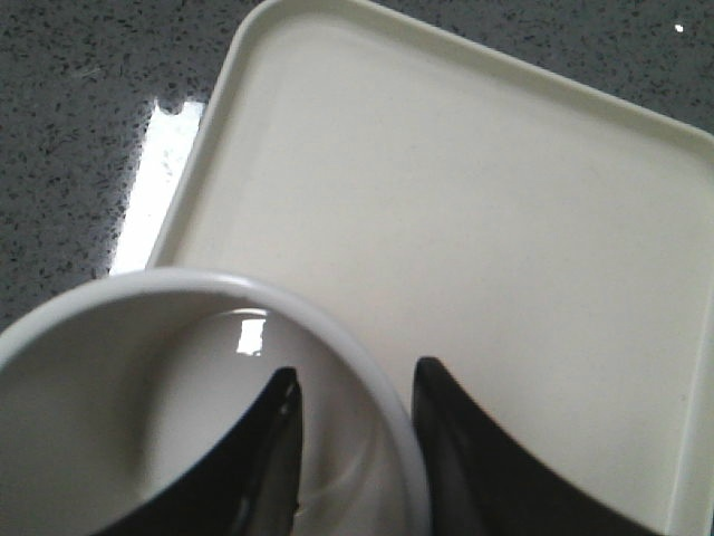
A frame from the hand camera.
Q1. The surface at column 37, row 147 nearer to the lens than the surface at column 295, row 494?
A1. nope

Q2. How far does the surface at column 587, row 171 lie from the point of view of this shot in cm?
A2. 23.1

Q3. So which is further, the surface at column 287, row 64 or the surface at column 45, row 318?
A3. surface at column 287, row 64

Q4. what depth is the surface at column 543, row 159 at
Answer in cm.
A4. 22.8

